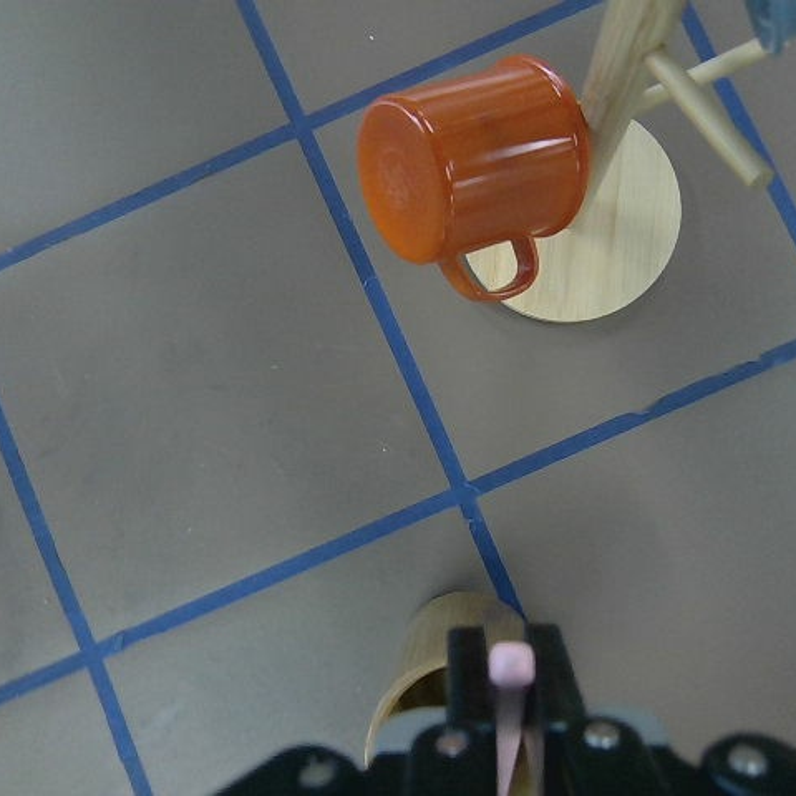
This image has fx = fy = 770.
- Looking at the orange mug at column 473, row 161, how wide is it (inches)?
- Around 3.6 inches across.
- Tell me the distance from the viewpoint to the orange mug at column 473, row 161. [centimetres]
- Depth: 28.5 centimetres.
